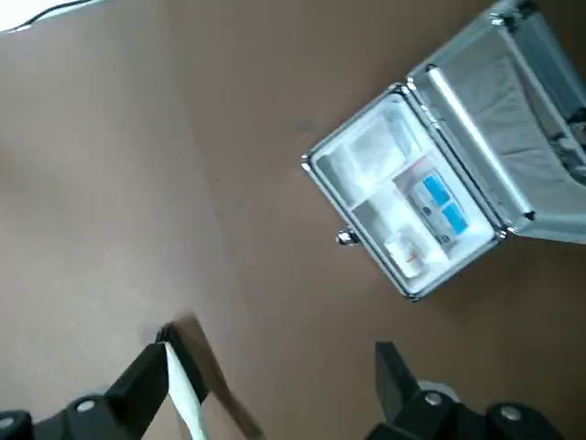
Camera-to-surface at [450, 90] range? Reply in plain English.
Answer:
Estimated at 16.9 in.
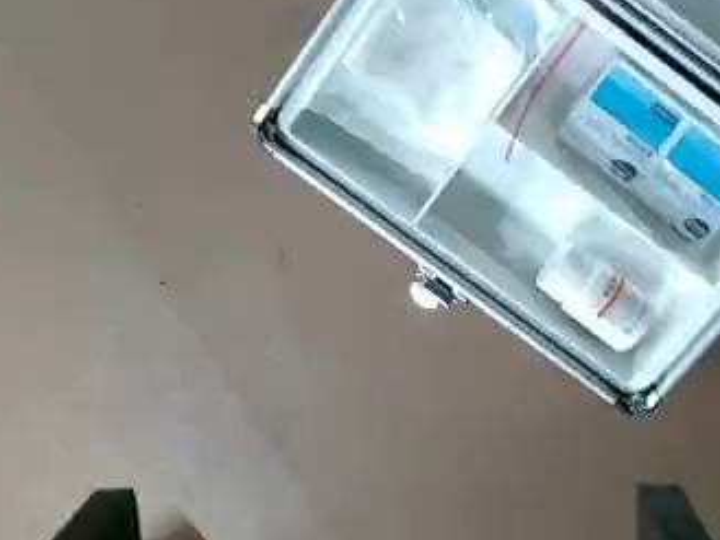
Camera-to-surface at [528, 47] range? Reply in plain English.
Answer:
Estimated at 16.2 in.
